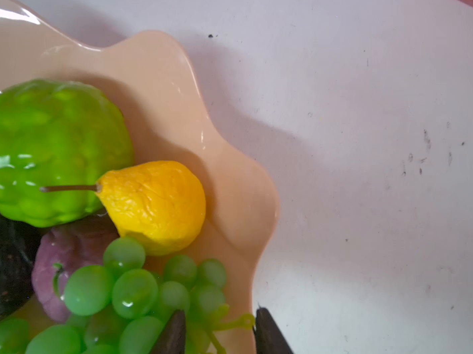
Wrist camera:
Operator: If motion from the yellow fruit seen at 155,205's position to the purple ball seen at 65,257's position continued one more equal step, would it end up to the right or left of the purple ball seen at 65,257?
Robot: left
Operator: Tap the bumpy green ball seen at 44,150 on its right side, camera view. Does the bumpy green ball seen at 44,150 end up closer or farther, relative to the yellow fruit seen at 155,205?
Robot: farther
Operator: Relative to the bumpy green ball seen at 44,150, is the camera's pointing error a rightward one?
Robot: yes
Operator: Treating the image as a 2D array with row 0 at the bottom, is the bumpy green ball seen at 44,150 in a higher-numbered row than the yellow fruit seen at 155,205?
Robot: yes
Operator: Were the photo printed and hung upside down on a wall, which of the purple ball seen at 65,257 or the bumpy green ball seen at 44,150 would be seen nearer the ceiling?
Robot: the purple ball
